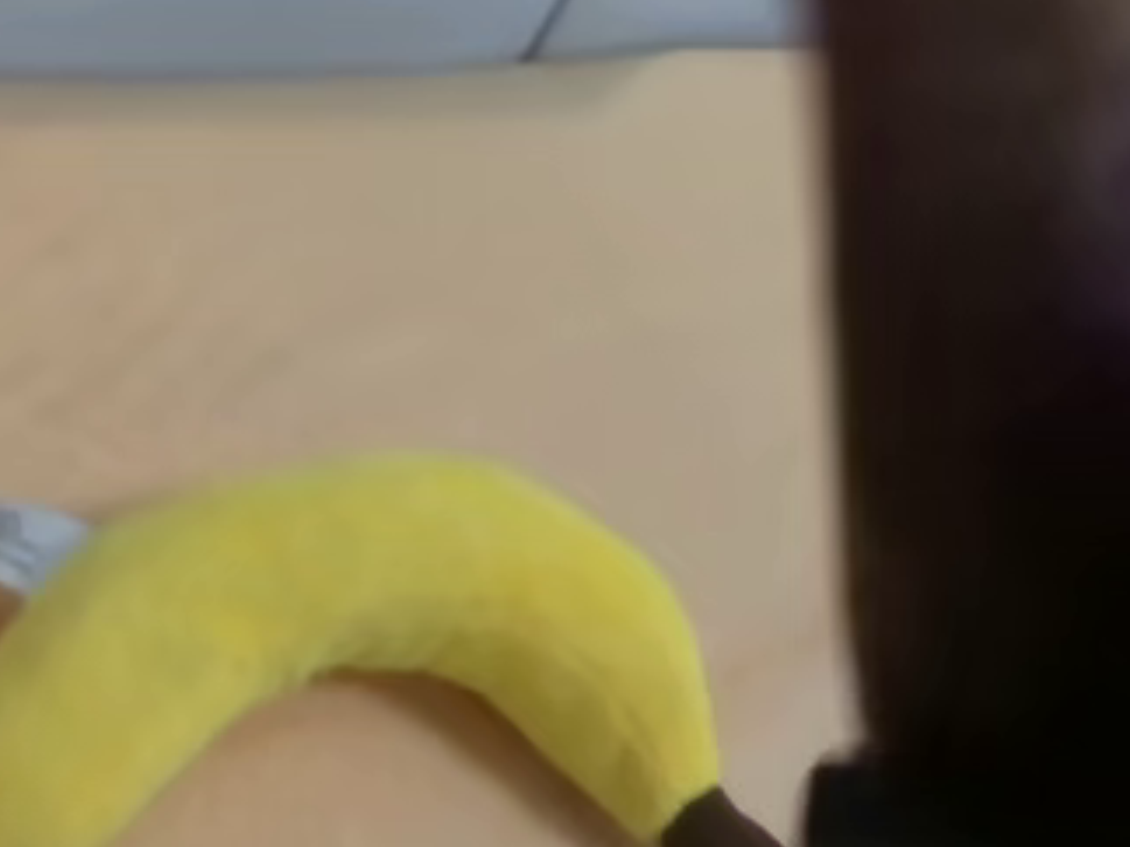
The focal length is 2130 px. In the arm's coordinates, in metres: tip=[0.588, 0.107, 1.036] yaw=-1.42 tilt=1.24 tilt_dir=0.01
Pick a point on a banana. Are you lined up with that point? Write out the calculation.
Banana: at (306, 638)
Where the gripper would land, going straight down: below the picture
Offset right in the picture ≈ 0.047 m
Offset up in the picture ≈ 0.166 m
Picture right, in the arm's axes = (cos(yaw), sin(yaw)) = (cos(-1.42), sin(-1.42)) = (0.150, -0.989)
Picture up, in the arm's axes = (-sin(yaw), cos(yaw)) = (0.989, 0.150)
Move = offset right × picture right + offset up × picture up = 0.047 × (0.150, -0.989) + 0.166 × (0.989, 0.150) = (0.171, -0.022) m
Goal = tip + move = (0.588, 0.107) + (0.171, -0.022) = (0.759, 0.085) m
Length of the move = √(0.171² + (-0.022)²) = 0.172 m
Lined up (within 0.02 m)? 0.172 ≥ 0.02, so no
